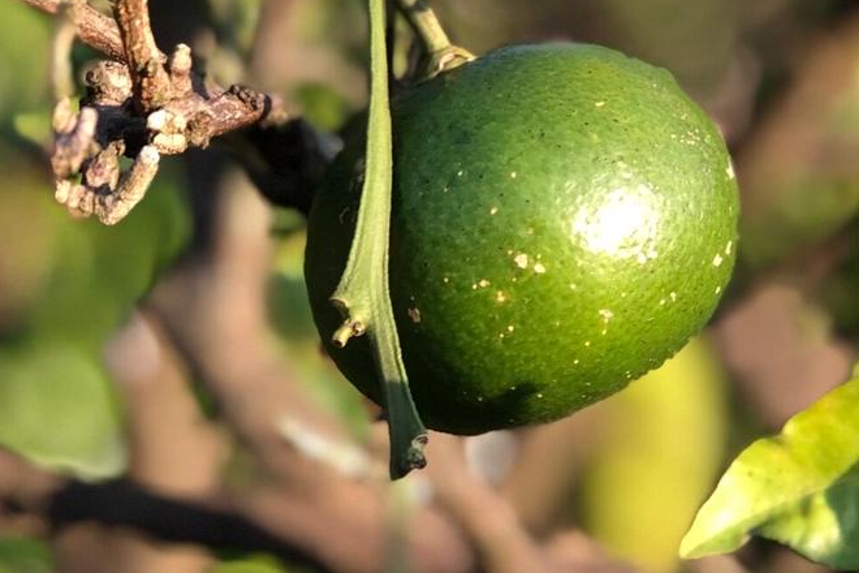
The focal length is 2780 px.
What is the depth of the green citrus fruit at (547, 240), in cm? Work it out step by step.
Edge pixels: (305, 240), (738, 240)
Actual size ≈ 4.7 cm
Size in pixels = 738 - 305 = 433 px
Distance = focal length × actual size / size in pixels = 2780 × 4.7 / 433 = 30.2 cm
